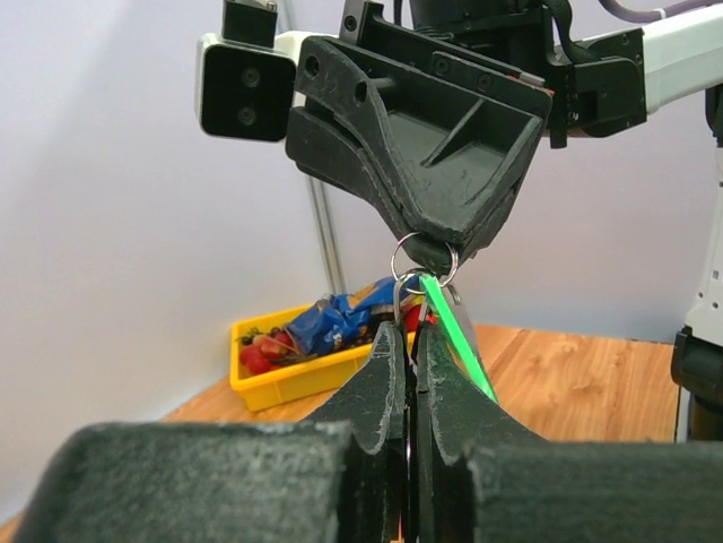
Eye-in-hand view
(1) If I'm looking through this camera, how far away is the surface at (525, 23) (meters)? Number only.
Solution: 0.250
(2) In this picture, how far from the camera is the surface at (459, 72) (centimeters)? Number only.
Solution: 18.3
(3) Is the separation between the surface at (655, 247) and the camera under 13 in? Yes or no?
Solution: No.
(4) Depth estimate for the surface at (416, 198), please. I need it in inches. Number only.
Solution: 5.2
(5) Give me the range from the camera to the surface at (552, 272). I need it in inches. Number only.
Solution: 33.6
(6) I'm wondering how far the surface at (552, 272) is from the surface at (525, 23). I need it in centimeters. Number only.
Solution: 67.1
